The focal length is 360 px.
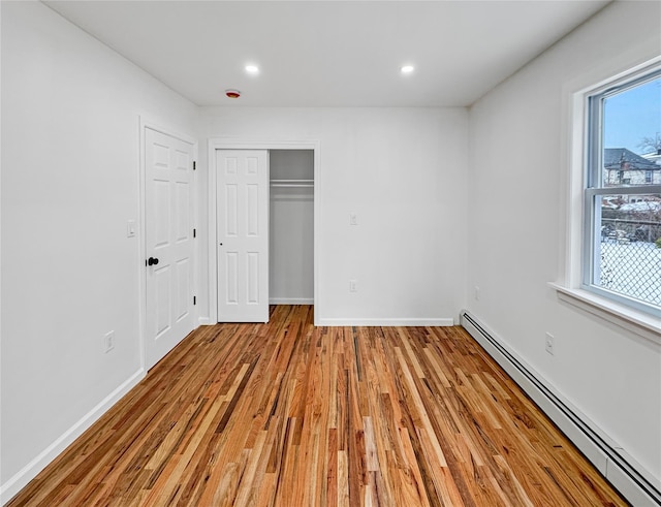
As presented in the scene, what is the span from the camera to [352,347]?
3518 millimetres

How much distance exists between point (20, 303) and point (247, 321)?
2.57m

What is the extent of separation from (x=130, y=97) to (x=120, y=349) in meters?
1.90

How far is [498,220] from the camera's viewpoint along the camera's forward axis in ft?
10.9

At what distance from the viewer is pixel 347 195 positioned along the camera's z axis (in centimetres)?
407

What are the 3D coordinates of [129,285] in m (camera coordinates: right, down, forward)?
(-1.55, 0.25, 2.77)

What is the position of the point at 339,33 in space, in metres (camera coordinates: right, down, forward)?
(0.06, -1.42, 2.32)

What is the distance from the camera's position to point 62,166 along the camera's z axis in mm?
2068

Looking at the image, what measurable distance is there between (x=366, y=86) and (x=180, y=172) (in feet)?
6.51

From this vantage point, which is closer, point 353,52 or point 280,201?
point 353,52

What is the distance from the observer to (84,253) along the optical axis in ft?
7.42

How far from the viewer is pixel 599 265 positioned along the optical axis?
219cm

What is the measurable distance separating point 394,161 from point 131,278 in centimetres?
285

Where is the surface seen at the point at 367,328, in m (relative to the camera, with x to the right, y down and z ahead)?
(0.41, 0.85, 4.07)

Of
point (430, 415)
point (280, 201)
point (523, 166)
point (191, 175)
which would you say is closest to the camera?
point (430, 415)

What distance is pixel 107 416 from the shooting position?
237 centimetres

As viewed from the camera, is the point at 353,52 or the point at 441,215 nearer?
the point at 353,52

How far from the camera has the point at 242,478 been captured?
180cm

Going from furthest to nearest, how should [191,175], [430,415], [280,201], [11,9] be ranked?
1. [280,201]
2. [191,175]
3. [430,415]
4. [11,9]

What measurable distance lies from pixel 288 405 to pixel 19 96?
232 cm

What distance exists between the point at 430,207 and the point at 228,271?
243 centimetres

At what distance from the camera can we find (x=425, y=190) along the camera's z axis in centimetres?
407
